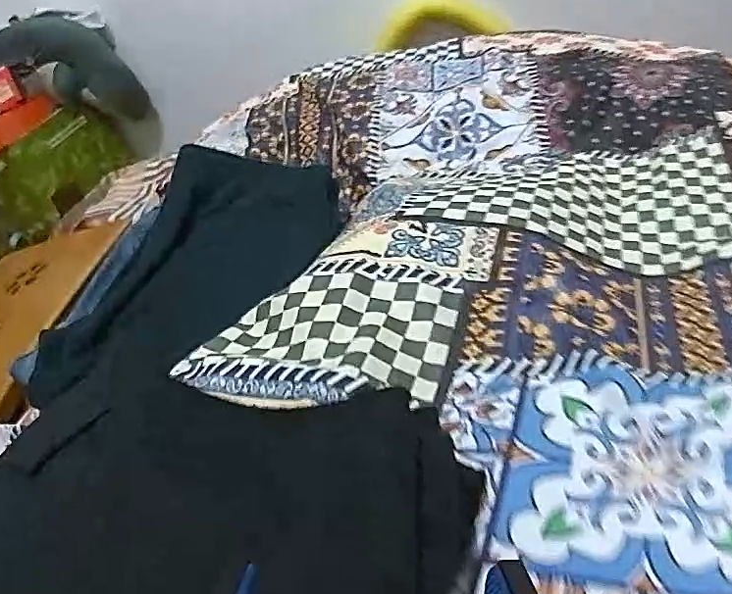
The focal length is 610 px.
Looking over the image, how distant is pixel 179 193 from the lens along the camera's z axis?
61.6cm

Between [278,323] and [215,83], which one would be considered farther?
[215,83]

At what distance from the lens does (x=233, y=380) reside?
13.44 inches

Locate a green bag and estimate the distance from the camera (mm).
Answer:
[24, 182], 1408 mm

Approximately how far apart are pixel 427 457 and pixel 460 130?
51.4 centimetres

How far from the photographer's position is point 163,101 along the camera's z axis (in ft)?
5.597

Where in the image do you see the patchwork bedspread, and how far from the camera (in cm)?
(680, 328), 33.3 cm

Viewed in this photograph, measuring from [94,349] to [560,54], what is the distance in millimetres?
631

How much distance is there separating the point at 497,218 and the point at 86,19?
1.593m

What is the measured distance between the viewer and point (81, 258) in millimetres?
832

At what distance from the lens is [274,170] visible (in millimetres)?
636

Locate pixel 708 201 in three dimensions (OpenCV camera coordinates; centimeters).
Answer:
(27.0, -9.0, 43.0)

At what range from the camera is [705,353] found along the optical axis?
0.304 m

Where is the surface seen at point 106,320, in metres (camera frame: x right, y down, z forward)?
(-0.243, 0.013, 0.537)

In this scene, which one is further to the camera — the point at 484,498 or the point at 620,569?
the point at 484,498

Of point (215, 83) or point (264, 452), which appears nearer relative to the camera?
point (264, 452)

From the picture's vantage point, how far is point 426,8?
1393 millimetres

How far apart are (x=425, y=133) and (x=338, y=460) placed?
528 millimetres

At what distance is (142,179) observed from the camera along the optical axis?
42.90 inches
